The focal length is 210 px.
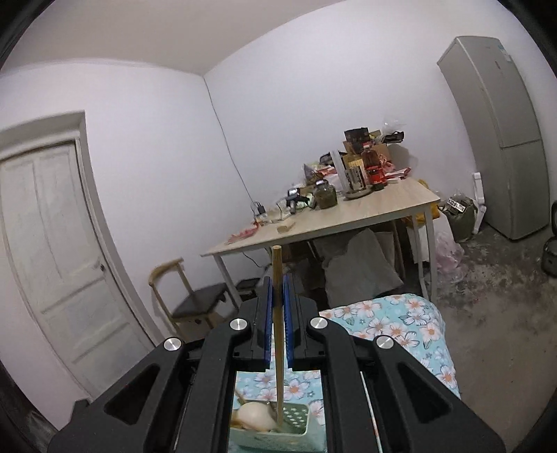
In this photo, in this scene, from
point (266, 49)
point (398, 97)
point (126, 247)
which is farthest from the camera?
point (266, 49)

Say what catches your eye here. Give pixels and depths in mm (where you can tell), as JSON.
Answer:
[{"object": "chair", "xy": [195, 299], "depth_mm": 1362}, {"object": "wooden table", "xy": [348, 216], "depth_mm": 847}, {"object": "holder", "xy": [278, 428]}, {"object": "grey fridge", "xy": [504, 122]}, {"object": "wooden chopstick", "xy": [278, 334]}, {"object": "white door", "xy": [52, 251]}]

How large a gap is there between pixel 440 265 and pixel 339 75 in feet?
6.182

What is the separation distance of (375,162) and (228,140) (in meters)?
1.842

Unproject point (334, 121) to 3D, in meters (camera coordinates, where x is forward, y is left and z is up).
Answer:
(1.815, -0.563, 1.045)

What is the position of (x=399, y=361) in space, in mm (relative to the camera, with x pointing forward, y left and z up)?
(54, -42, -45)

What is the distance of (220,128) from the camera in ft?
7.705

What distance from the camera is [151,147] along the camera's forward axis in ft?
4.946

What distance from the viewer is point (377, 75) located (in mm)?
1459

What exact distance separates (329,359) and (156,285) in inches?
62.45

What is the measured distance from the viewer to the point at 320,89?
69.11 inches

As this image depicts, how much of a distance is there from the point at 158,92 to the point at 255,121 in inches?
44.59

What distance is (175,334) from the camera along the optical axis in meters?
1.346

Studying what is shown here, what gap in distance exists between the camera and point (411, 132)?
154.0 cm

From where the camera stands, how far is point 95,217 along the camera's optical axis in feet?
3.764

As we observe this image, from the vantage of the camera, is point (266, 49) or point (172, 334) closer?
point (172, 334)

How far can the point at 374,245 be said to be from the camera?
131.7 centimetres

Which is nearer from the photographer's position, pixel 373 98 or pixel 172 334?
pixel 172 334
